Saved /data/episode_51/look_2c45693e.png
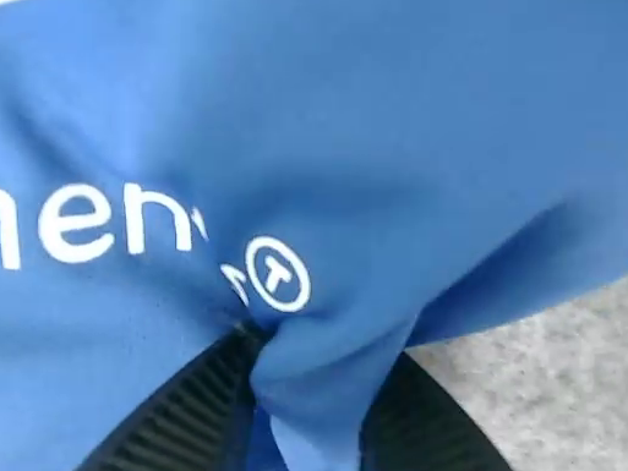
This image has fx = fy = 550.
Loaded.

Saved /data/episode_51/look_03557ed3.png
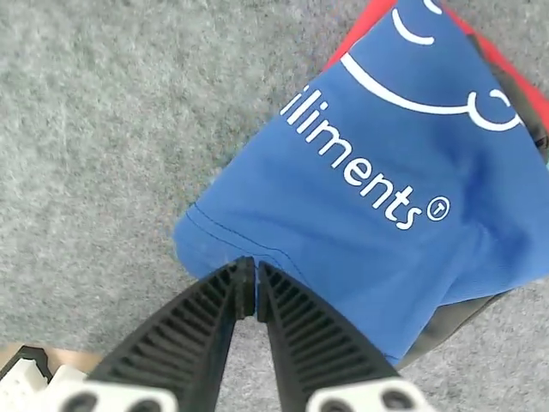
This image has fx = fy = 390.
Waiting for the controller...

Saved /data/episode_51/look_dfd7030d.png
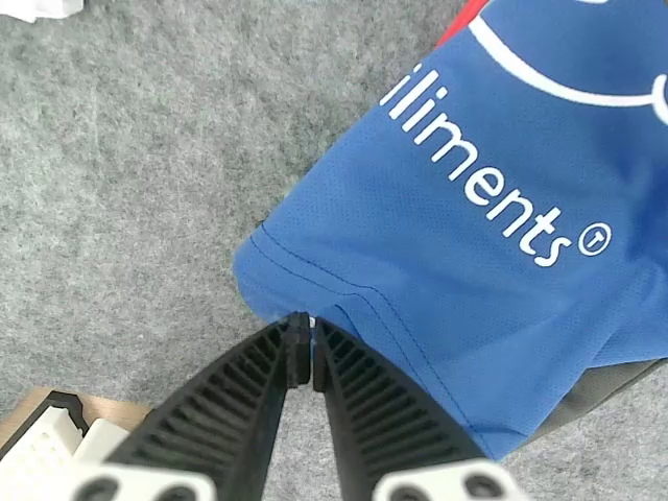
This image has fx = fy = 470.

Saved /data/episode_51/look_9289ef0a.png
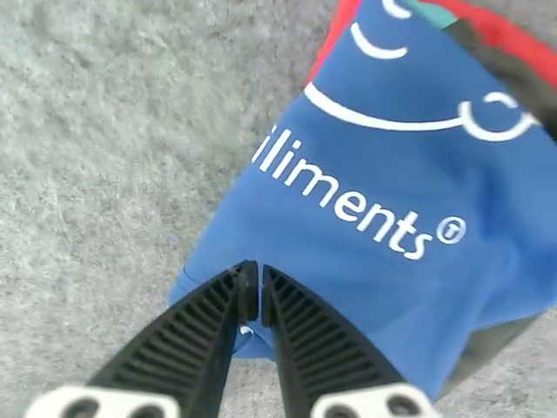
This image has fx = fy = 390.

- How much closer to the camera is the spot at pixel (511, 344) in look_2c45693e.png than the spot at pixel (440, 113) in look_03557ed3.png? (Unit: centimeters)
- 4.1cm
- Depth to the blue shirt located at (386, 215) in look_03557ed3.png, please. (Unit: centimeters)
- 19.0cm
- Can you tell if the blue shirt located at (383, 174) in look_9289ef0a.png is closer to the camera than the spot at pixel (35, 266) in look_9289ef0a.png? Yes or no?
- yes
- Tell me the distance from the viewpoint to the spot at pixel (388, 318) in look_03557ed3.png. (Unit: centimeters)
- 20.2cm
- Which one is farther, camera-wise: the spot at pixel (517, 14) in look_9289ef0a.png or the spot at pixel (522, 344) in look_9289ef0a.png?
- the spot at pixel (522, 344) in look_9289ef0a.png
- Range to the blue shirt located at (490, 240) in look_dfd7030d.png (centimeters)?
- 16.8cm
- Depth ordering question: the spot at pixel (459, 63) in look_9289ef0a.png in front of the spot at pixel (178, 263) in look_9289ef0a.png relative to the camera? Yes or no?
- yes
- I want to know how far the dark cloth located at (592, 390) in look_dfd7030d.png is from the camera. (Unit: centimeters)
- 19.8cm
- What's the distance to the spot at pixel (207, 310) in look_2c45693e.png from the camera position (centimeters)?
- 12.6cm
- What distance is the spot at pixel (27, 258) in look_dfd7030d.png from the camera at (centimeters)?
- 23.0cm
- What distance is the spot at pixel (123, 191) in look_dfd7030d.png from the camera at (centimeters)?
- 22.1cm
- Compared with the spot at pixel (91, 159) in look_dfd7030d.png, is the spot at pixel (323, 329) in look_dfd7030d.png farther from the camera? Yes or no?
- no
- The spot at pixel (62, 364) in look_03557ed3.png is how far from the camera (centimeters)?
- 26.7cm
